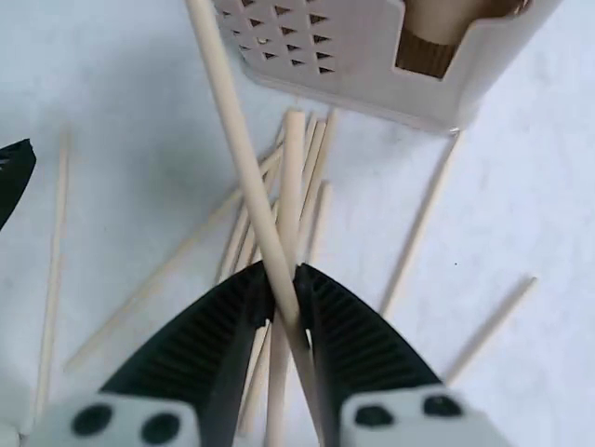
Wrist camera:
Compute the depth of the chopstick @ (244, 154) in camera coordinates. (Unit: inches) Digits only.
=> 4.6
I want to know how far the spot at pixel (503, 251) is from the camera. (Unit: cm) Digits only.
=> 22.8
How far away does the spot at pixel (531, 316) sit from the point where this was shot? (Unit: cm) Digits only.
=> 22.2
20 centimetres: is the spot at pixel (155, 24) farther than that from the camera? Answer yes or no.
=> yes
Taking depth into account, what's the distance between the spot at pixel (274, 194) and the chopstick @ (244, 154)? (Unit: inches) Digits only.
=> 5.0
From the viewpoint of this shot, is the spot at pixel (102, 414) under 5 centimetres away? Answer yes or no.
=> no
